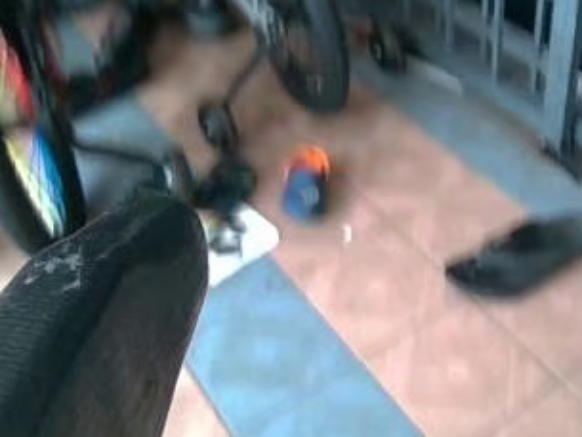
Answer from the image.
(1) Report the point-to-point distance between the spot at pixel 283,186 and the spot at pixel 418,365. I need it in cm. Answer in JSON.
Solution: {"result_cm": 45.8}
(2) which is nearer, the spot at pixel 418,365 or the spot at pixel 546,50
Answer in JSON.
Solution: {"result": "spot at pixel 418,365"}
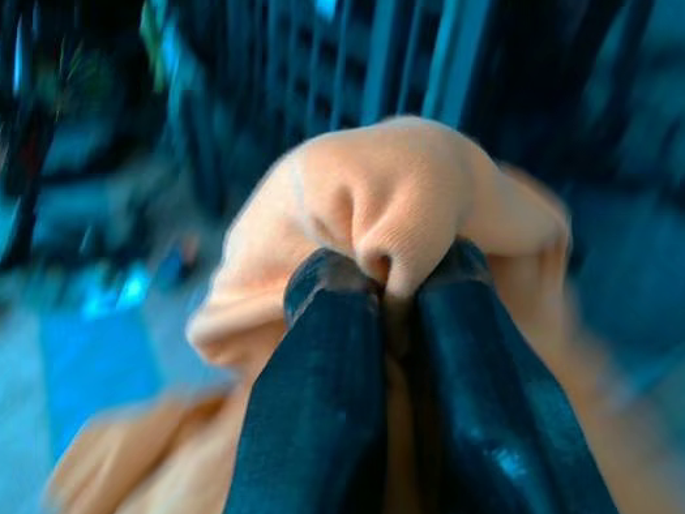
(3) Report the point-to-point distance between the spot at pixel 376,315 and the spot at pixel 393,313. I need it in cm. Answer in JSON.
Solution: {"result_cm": 0.5}
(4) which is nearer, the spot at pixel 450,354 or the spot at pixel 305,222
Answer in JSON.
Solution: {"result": "spot at pixel 450,354"}
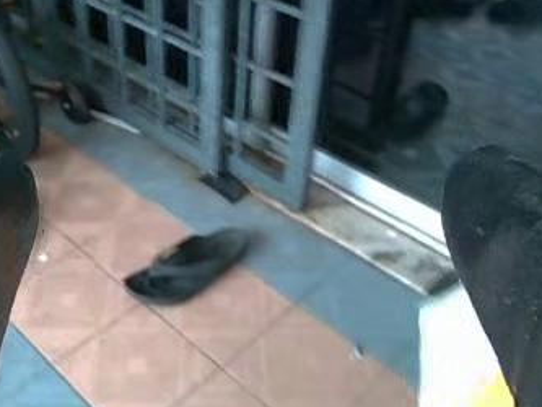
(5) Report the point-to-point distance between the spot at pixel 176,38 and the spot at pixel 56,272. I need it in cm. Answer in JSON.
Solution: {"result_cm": 53.4}
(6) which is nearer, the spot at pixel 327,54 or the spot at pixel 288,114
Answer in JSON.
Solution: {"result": "spot at pixel 327,54"}
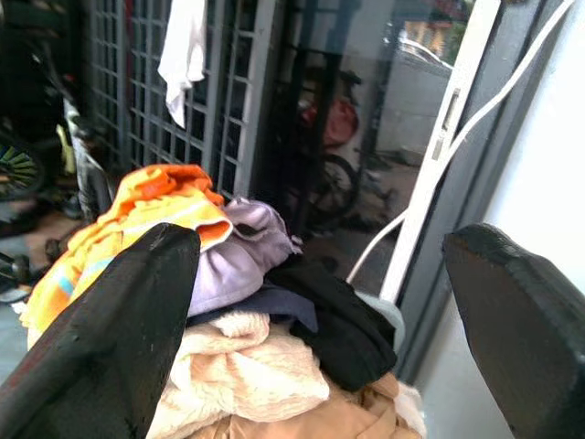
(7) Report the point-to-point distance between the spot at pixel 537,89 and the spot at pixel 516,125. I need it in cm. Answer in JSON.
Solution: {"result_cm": 8.1}
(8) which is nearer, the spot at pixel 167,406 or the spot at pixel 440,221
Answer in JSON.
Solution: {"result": "spot at pixel 167,406"}
